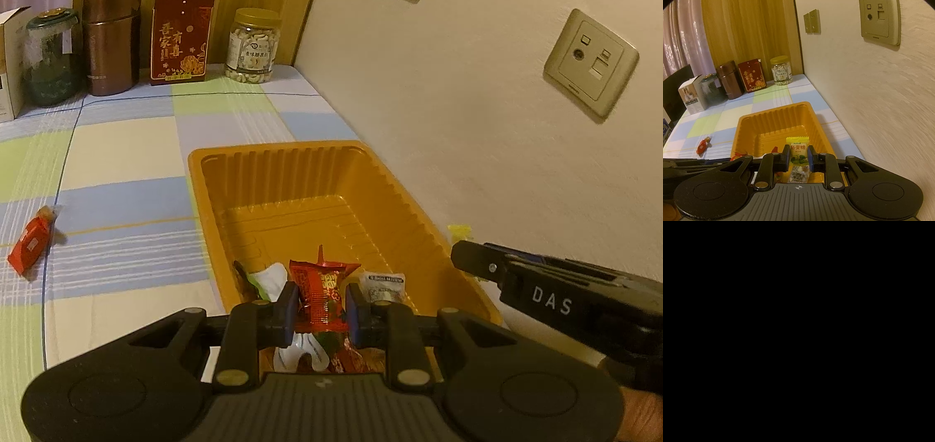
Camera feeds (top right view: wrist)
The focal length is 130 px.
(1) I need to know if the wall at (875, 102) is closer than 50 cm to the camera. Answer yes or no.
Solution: Yes
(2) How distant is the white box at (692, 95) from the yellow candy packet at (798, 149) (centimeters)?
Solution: Just about 70.4 cm.
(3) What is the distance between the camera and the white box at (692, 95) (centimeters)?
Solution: Somewhere near 50.3 cm.
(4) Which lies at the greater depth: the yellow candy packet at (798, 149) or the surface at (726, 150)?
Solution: The surface at (726, 150) is the farther one.
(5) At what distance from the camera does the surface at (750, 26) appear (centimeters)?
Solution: Roughly 50.0 cm.
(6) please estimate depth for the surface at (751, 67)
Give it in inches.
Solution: Roughly 21.8 in.
